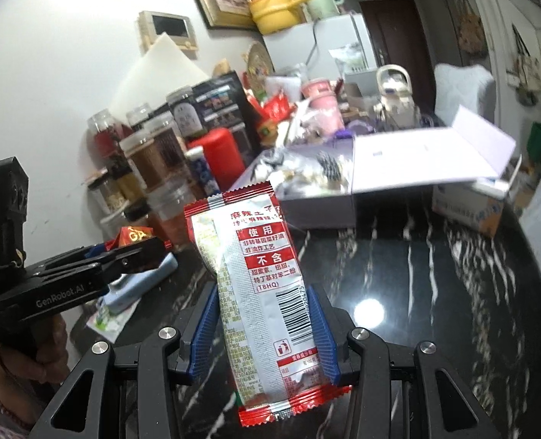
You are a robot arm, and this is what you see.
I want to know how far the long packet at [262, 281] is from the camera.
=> 11.6 cm
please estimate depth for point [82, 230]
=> 38.5 cm
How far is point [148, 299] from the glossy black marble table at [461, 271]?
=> 45.7 cm
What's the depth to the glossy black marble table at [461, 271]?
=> 21.1 cm
